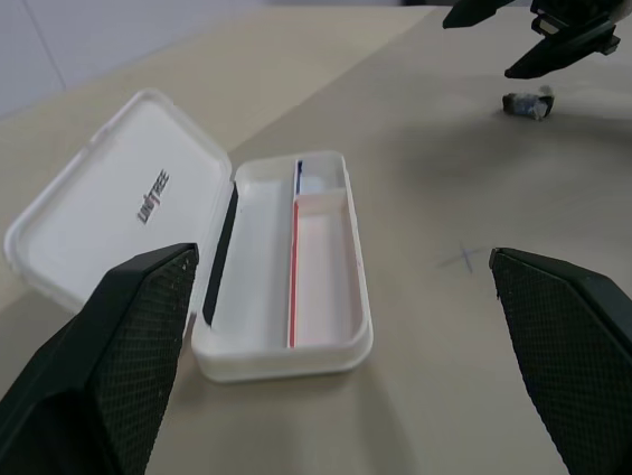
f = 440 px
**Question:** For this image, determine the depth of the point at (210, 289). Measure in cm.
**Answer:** roughly 23.0 cm

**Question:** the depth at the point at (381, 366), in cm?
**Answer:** roughly 19.1 cm

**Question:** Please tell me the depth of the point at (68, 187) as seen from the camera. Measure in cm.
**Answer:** roughly 17.5 cm

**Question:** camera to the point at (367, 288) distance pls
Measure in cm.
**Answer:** roughly 22.9 cm

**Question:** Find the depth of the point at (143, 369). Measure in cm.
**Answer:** roughly 7.1 cm

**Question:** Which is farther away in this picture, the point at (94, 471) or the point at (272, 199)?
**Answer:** the point at (272, 199)

